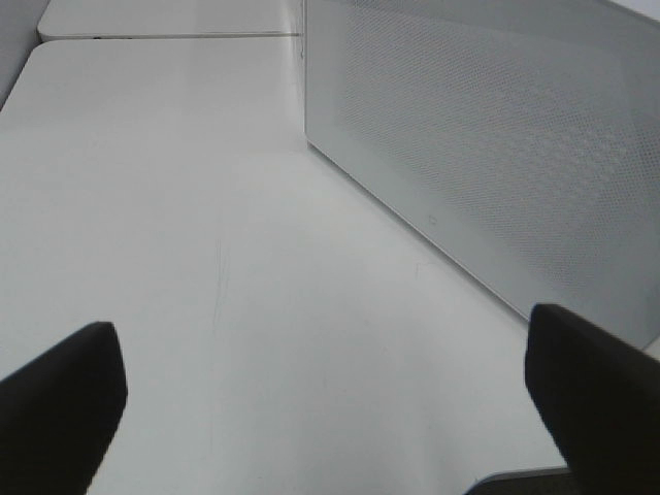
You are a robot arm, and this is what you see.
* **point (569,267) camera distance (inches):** 14
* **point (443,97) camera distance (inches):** 14
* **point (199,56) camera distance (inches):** 26
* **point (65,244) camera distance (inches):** 18
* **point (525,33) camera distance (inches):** 12
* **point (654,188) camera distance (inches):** 11
